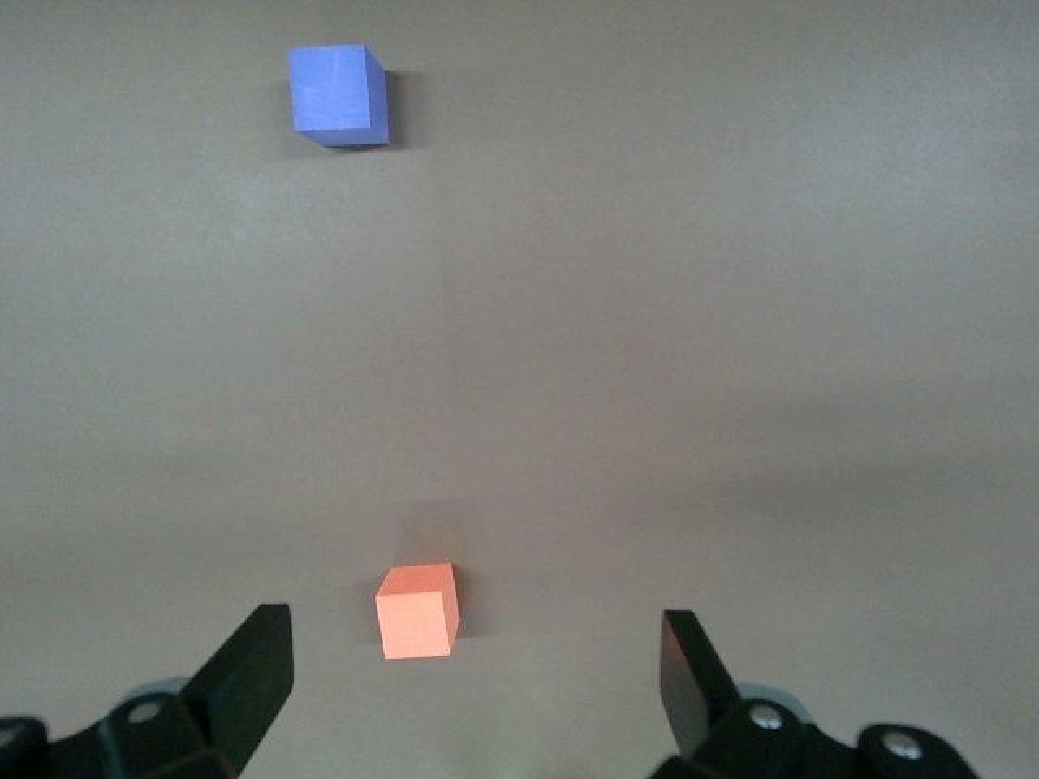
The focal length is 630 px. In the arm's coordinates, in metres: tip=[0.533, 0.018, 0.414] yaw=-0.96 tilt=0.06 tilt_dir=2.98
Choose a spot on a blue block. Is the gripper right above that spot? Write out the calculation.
Blue block: at (336, 81)
Spot straight below the gripper: (527, 383)
Error right in the picture ≈ -0.139 m
Error up in the picture ≈ 0.244 m
Picture right, in the arm's axes = (cos(yaw), sin(yaw)) = (cos(-0.96), sin(-0.96)) = (0.574, -0.819)
Picture up, in the arm's axes = (-sin(yaw), cos(yaw)) = (0.819, 0.574)
Move = error right * picture right + error up * picture up = -0.139 * (0.574, -0.819) + 0.244 * (0.819, 0.574) = (0.120, 0.254) m
New position = tip + move = (0.533, 0.018) + (0.120, 0.254) = (0.653, 0.272) m
Length of the move = sqrt(0.120^2 + 0.254^2) = 0.281 m
Lined up (within 0.02 m)? 0.281 >= 0.02, so no
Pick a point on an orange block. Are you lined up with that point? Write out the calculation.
Orange block: at (416, 599)
Spot straight below the gripper: (527, 383)
Error right in the picture ≈ -0.100 m
Error up in the picture ≈ -0.184 m
Picture right, in the arm's axes = (cos(yaw), sin(yaw)) = (cos(-0.96), sin(-0.96)) = (0.574, -0.819)
Picture up, in the arm's axes = (-sin(yaw), cos(yaw)) = (0.819, 0.574)
Move = error right * picture right + error up * picture up = -0.100 * (0.574, -0.819) + (-0.184) * (0.819, 0.574) = (-0.208, -0.024) m
New position = tip + move = (0.533, 0.018) + (-0.208, -0.024) = (0.325, -0.006) m
Length of the move = sqrt((-0.208)^2 + (-0.024)^2) = 0.209 m
Lined up (within 0.02 m)? 0.209 >= 0.02, so no
